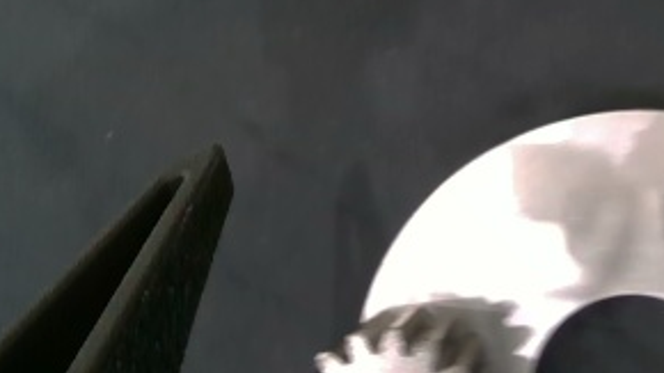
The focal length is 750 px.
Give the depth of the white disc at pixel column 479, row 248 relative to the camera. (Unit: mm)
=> 180 millimeters
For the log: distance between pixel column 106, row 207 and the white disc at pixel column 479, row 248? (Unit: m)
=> 0.10 meters
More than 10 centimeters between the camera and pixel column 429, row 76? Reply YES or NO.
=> YES
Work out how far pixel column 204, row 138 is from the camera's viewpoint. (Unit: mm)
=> 206 millimeters
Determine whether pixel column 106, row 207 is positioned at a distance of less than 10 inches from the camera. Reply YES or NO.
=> YES
